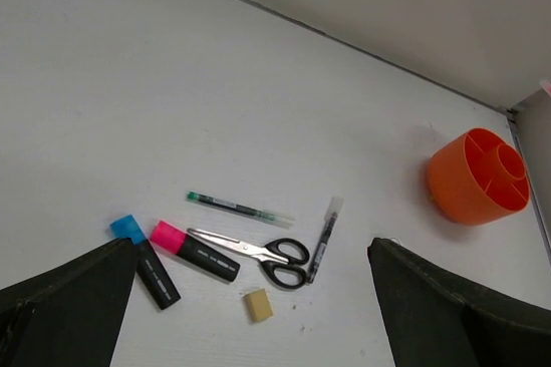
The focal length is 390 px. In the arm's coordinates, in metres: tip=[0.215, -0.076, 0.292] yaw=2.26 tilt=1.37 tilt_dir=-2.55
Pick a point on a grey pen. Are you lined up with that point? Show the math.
Grey pen: at (337, 202)
Where the gripper would land if lowered vertically: (138, 338)
Error right in the picture ≈ 0.251 m
Error up in the picture ≈ 0.199 m
Picture right, in the arm's axes = (cos(yaw), sin(yaw)) = (cos(2.26), sin(2.26)) = (-0.636, 0.772)
Picture up, in the arm's axes = (-sin(yaw), cos(yaw)) = (-0.772, -0.636)
Move = error right × picture right + error up × picture up = 0.251 × (-0.636, 0.772) + 0.199 × (-0.772, -0.636) = (-0.313, 0.067) m
Target = tip + move = (0.215, -0.076) + (-0.313, 0.067) = (-0.098, -0.009) m
Distance to move = √((-0.313)² + 0.067²) = 0.320 m
Lined up (within 0.02 m)? 0.320 ≥ 0.02, so no
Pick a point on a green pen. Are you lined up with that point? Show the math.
Green pen: at (268, 217)
Where the gripper would land if lowered vertically: (138, 338)
Error right in the picture ≈ 0.139 m
Error up in the picture ≈ 0.153 m
Picture right, in the arm's axes = (cos(yaw), sin(yaw)) = (cos(2.26), sin(2.26)) = (-0.636, 0.772)
Picture up, in the arm's axes = (-sin(yaw), cos(yaw)) = (-0.772, -0.636)
Move = error right × picture right + error up × picture up = 0.139 × (-0.636, 0.772) + 0.153 × (-0.772, -0.636) = (-0.207, 0.010) m
Target = tip + move = (0.215, -0.076) + (-0.207, 0.010) = (0.008, -0.066) m
Distance to move = √((-0.207)² + 0.010²) = 0.207 m
Lined up (within 0.02 m)? 0.207 ≥ 0.02, so no
